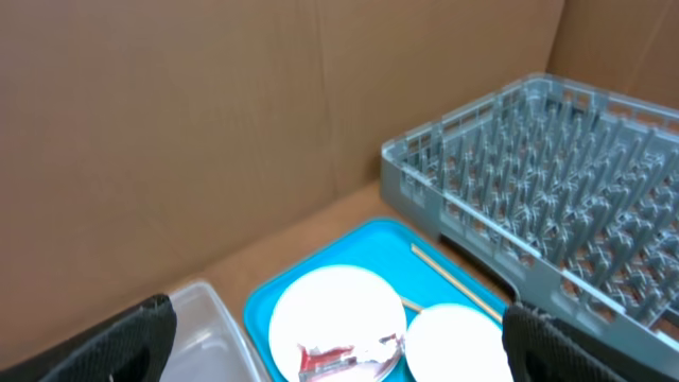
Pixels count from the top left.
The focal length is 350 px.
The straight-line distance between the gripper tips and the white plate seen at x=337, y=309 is 43 cm.
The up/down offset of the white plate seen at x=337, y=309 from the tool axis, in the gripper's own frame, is 31 cm down.
